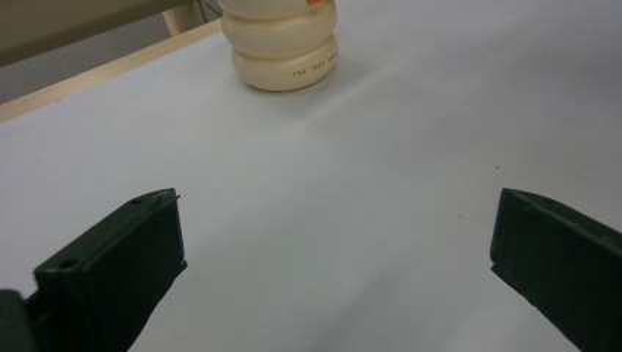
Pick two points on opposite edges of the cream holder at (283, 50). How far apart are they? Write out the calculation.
Actual span ≈ 9.4 cm
Edge pixels: (231, 46), (336, 46)
Span in pixels = 336 - 231 = 105 px
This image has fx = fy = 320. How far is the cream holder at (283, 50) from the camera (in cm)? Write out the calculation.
Depth = focal length × actual span / span in pixels = 320 × 9.4 / 105 = 28.6 cm
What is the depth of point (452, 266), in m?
0.174
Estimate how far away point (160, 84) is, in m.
0.328
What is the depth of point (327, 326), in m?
0.159
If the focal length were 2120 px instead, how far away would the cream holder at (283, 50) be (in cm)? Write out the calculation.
Depth = focal length × actual span / span in pixels = 2120 × 9.4 / 105 = 189.8 cm
